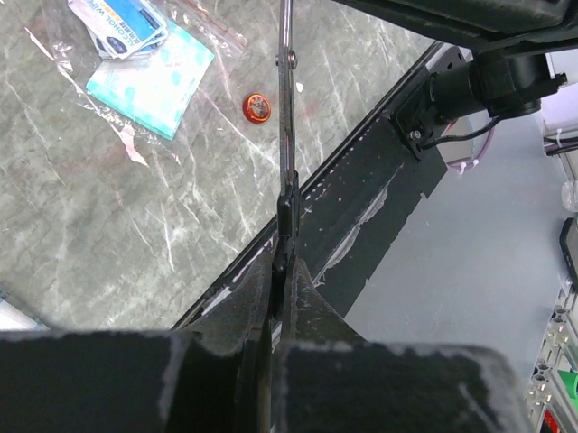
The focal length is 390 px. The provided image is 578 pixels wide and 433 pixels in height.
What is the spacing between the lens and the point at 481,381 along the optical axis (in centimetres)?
3.1

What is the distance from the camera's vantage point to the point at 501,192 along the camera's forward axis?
1.975 ft

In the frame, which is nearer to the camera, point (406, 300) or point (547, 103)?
point (406, 300)

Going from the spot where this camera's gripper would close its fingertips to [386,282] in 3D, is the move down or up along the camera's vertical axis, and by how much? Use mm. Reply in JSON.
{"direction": "down", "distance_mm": 56}

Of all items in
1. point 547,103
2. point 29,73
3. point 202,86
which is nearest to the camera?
point 29,73

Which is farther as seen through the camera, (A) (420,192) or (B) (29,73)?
(A) (420,192)

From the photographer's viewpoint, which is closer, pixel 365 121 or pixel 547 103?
pixel 365 121

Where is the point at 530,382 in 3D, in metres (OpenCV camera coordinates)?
(0.392, 0.271, 0.613)

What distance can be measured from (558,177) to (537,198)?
0.368ft

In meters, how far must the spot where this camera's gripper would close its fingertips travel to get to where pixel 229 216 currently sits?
0.191

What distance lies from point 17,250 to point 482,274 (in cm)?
54.8

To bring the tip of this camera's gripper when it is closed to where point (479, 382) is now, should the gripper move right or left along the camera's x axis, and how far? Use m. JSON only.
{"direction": "right", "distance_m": 0.017}

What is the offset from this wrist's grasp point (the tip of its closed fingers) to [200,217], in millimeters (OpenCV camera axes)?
(-70, -17, 169)

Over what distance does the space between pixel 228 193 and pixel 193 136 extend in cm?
5.5

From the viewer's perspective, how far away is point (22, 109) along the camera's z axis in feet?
0.836

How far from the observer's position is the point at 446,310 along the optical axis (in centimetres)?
49.4

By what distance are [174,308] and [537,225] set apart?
25.48 inches

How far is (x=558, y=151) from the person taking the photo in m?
0.711

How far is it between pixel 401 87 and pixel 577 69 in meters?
0.182

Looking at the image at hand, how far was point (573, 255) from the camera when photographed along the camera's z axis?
73.2 cm

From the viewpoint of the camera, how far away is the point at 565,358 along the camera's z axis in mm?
689

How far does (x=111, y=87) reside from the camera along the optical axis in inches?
11.09

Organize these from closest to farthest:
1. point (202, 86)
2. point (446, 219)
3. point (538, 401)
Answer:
point (202, 86) → point (446, 219) → point (538, 401)

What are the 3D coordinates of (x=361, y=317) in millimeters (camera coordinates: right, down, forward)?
(76, 106, 406)

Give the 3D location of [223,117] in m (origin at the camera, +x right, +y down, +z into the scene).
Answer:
(-0.056, -0.085, 0.338)

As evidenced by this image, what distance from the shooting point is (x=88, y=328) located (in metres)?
0.266

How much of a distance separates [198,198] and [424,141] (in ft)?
0.998
